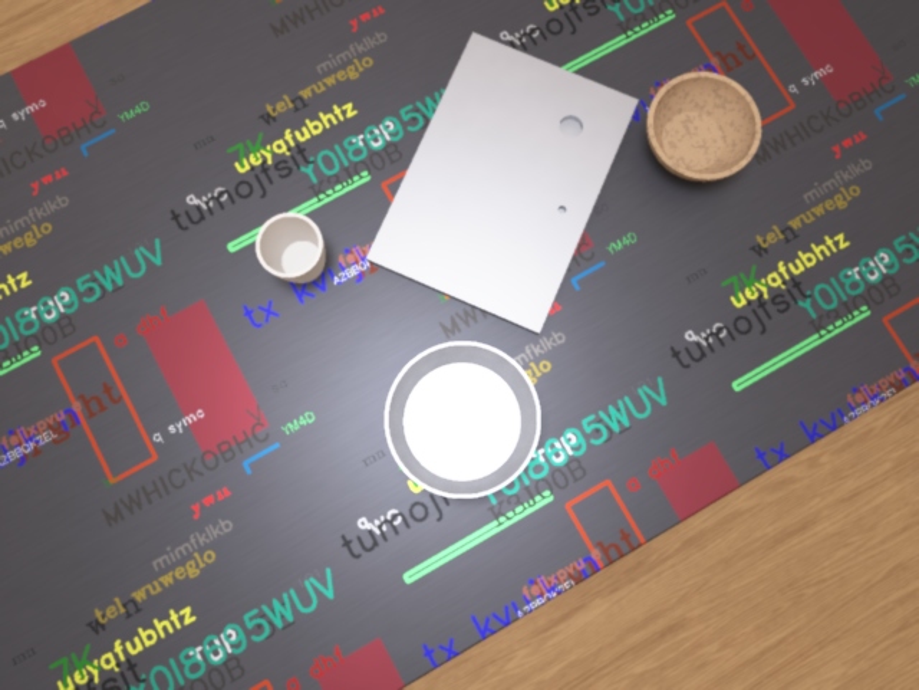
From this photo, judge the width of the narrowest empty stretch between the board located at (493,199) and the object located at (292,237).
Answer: ~3 cm
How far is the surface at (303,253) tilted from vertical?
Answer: ~90 deg
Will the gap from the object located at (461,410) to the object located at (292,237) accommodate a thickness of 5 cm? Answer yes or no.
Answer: yes
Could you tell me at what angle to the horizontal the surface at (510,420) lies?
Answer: ~0 deg
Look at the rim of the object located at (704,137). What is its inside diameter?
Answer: ~8 cm
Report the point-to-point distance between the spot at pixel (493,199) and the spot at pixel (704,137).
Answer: ~19 cm
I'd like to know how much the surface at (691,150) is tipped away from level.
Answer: ~0 deg
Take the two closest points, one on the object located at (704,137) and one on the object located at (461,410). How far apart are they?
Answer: ~20 cm
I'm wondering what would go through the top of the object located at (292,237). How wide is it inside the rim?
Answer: ~4 cm
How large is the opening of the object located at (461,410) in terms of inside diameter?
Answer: ~11 cm
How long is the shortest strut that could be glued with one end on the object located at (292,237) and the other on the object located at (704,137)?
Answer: ~27 cm
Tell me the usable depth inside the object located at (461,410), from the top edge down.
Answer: ~5 cm
